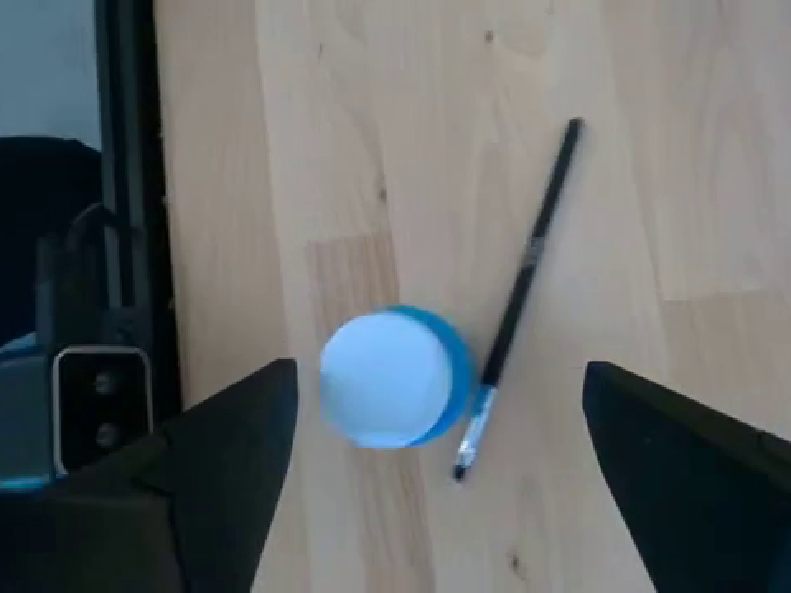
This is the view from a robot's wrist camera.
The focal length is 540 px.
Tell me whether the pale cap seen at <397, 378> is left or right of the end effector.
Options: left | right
left

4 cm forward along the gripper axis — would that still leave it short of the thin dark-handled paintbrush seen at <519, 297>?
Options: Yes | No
Yes

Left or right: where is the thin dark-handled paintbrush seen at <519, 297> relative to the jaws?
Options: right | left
right

